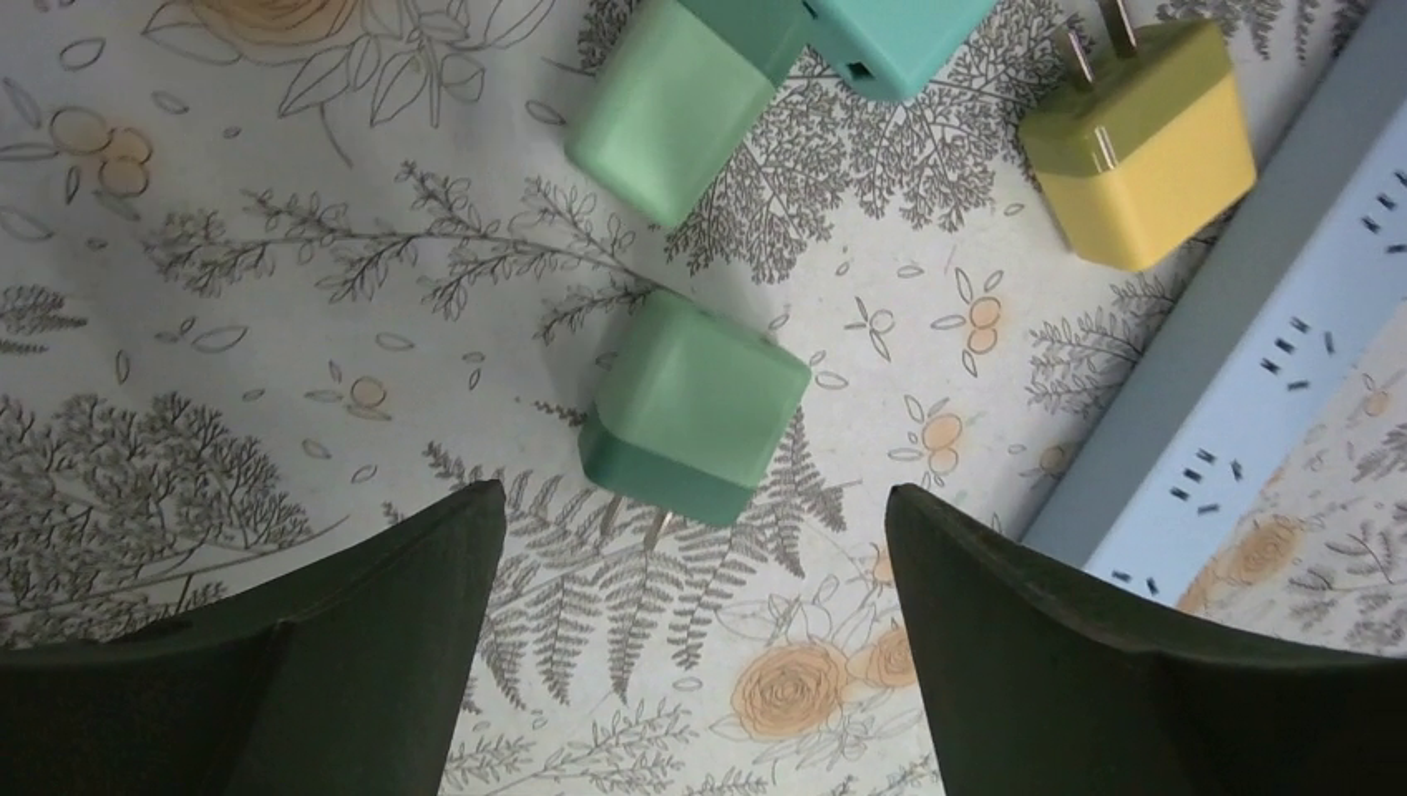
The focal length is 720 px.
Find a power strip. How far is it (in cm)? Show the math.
Pixel: (1291, 297)
Edge pixels: (1203, 264), (1353, 363)
Span in the image = sqrt((1353 - 1203)**2 + (363 - 264)**2) = 180 px
True span ~ 4.9 cm
Distance from the camera = focal length * true span / span in the image = 720 * 4.9 / 180 = 19.6 cm
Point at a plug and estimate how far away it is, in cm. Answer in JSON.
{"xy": [1135, 141], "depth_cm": 16.1}
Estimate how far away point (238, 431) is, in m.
0.164
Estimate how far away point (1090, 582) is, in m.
0.093
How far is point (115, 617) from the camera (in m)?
0.173
